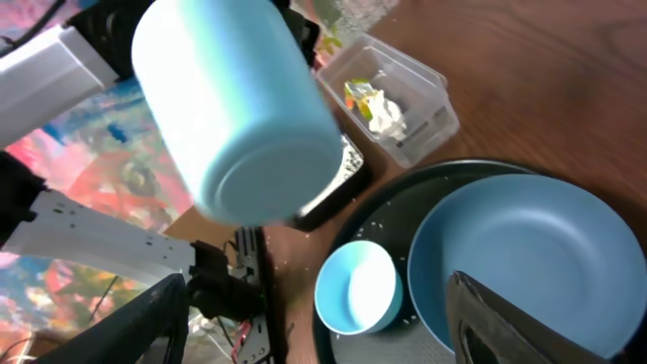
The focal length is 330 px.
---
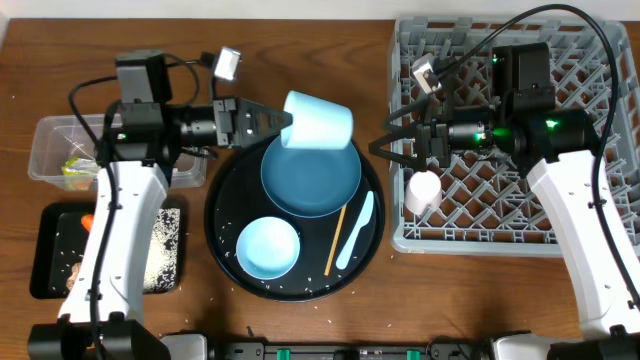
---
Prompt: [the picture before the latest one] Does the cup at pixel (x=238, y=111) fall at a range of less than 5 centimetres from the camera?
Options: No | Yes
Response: No

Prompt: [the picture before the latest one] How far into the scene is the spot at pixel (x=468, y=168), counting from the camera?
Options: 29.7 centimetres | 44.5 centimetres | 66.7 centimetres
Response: 44.5 centimetres

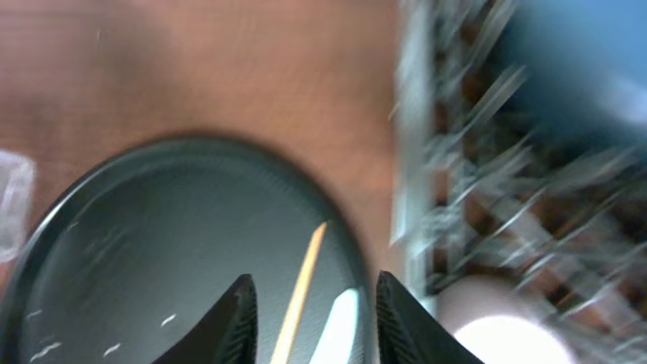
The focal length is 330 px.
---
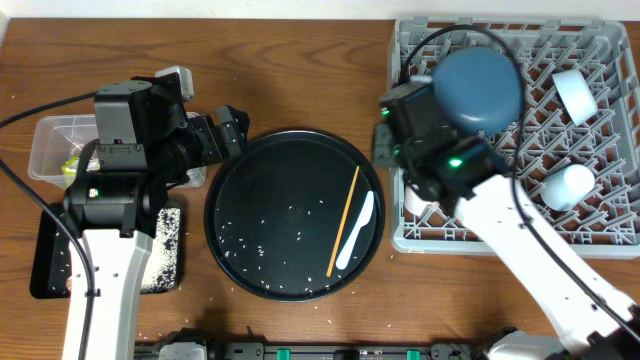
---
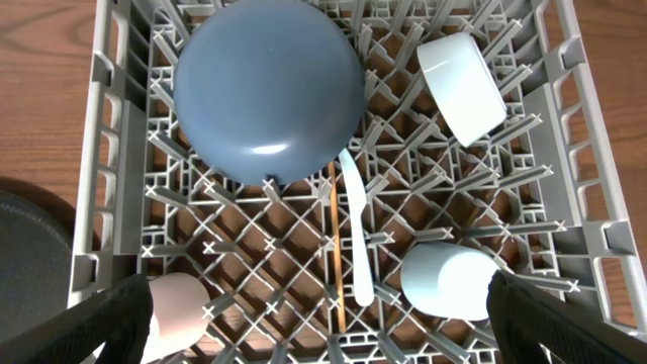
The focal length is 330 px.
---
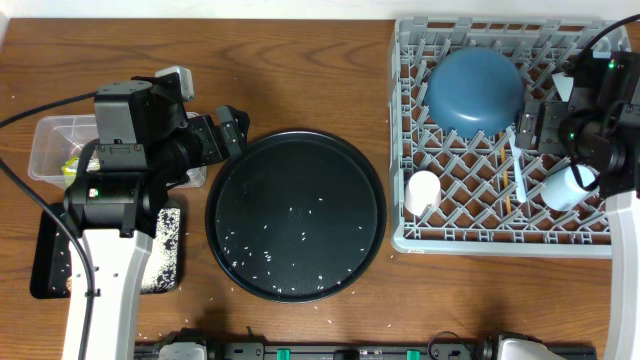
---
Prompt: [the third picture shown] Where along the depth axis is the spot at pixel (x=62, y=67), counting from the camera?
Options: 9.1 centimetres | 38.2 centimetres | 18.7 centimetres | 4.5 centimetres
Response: 38.2 centimetres

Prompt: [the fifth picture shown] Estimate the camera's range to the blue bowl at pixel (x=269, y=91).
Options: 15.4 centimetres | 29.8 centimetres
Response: 29.8 centimetres

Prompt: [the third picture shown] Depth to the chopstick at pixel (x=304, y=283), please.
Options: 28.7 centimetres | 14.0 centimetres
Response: 28.7 centimetres

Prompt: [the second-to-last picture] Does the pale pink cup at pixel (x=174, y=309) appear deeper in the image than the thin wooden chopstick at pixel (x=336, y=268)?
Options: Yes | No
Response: No

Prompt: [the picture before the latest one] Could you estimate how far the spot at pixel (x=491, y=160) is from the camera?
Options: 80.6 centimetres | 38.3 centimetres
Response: 38.3 centimetres

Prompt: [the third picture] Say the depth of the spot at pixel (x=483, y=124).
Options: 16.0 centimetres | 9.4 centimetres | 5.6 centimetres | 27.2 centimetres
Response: 27.2 centimetres

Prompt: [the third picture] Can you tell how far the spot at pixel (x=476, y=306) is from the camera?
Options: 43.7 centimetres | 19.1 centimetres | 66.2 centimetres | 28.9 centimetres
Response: 19.1 centimetres

